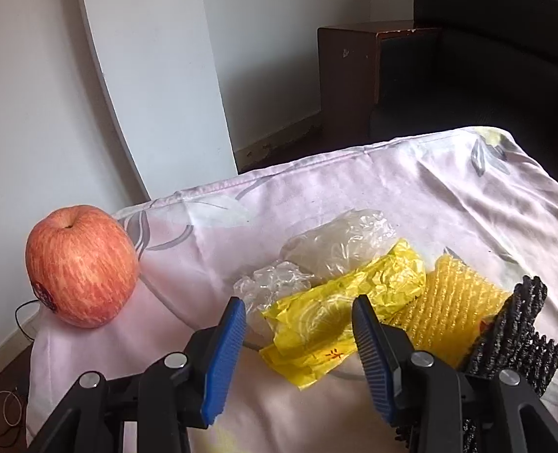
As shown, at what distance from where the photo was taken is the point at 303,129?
1274mm

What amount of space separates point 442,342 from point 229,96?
1.047m

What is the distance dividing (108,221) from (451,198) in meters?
0.262

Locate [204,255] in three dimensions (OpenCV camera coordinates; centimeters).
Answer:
(-5.4, 2.1, 21.2)

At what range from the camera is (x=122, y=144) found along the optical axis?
638 mm

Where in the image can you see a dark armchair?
(499,58)

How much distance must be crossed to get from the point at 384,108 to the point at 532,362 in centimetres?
70.4

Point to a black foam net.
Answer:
(518,337)

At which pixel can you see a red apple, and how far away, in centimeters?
[81, 261], 14.8 centimeters

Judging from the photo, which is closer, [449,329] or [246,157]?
[449,329]

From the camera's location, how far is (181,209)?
0.233m

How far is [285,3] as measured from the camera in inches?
35.93

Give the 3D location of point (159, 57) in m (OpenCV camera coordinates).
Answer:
(-0.274, -0.374, 0.558)

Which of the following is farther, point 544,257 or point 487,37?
point 487,37

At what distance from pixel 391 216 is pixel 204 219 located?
0.145m

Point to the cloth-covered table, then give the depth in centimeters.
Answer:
(352, 410), 12.7 centimeters

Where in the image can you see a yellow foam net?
[455, 302]

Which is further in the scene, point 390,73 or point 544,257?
point 390,73

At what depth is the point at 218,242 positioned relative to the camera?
0.219 meters

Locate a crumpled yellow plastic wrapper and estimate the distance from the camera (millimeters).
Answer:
(342, 312), 126 millimeters

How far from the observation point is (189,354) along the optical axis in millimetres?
87

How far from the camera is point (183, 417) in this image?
6.5 centimetres

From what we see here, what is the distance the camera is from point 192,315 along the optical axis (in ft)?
0.586
